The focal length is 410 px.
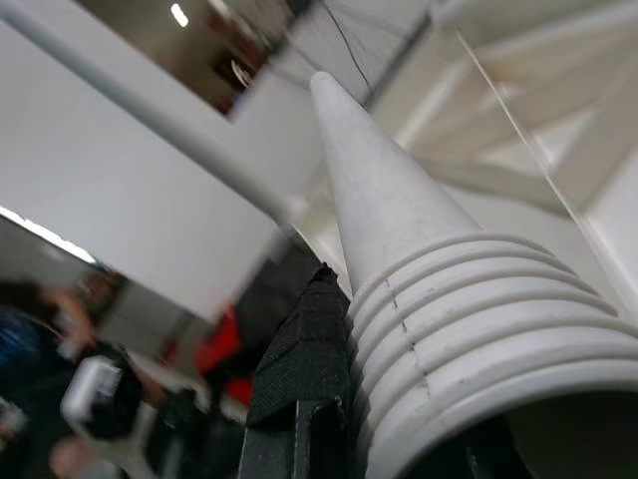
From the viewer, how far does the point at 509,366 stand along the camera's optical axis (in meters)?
0.06

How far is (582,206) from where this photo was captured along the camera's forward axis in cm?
20.6

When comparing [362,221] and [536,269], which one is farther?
[362,221]

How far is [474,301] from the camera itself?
0.07 m

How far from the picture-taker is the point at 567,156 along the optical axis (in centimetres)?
22.5

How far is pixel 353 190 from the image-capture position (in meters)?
0.12

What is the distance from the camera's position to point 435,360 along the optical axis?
0.223 ft

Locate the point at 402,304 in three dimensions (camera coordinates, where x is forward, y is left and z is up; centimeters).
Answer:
(6.9, -1.5, -1.2)

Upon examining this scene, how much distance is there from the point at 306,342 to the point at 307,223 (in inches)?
14.74

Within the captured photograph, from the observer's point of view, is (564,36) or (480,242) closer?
(480,242)

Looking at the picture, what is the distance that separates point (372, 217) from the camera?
104mm

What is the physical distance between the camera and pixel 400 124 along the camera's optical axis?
443 millimetres

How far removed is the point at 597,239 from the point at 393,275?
0.17 m

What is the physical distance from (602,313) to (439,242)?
3.3cm

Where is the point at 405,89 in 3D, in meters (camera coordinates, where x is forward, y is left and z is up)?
(0.463, -0.102, 0.169)

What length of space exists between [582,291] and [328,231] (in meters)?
0.33

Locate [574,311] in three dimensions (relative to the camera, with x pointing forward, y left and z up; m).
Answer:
(0.072, -0.046, -0.014)

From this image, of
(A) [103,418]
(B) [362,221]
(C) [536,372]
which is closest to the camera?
(C) [536,372]

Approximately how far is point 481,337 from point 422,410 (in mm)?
16

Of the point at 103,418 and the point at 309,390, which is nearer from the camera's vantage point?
the point at 309,390

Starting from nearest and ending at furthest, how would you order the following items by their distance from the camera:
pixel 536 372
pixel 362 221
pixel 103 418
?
pixel 536 372, pixel 362 221, pixel 103 418

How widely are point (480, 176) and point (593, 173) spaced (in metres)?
0.07

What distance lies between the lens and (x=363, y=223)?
105 millimetres
